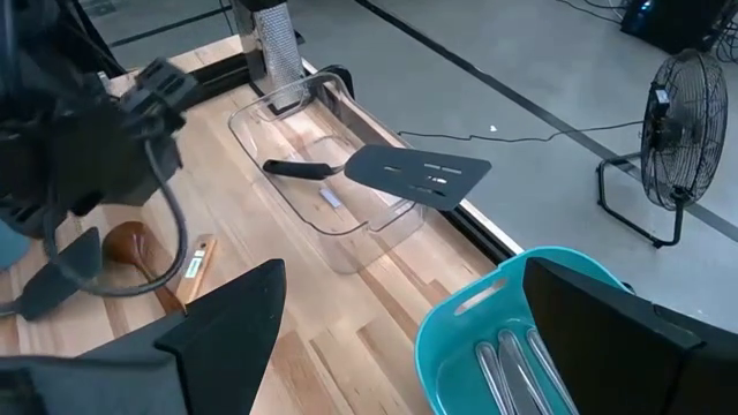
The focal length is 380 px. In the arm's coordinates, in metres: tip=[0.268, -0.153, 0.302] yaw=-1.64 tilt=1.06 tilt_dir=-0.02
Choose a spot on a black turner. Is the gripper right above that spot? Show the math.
Black turner: at (429, 178)
Where the gripper would land: below the image
Offset right in the image ≈ 0.031 m
Offset up in the image ≈ 0.224 m
Image right, in the arm's axes = (cos(yaw), sin(yaw)) = (cos(-1.64), sin(-1.64)) = (-0.069, -0.998)
Image up, in the arm's axes = (-sin(yaw), cos(yaw)) = (0.998, -0.069)
Move = offset right × image right + offset up × image up = 0.031 × (-0.069, -0.998) + 0.224 × (0.998, -0.069) = (0.221, -0.046) m
Target = tip + move = (0.268, -0.153) + (0.221, -0.046) = (0.489, -0.199) m
Distance to move = √(0.221² + (-0.046)²) = 0.226 m
Lined up (within 0.02 m)? 0.226 ≥ 0.02, so no
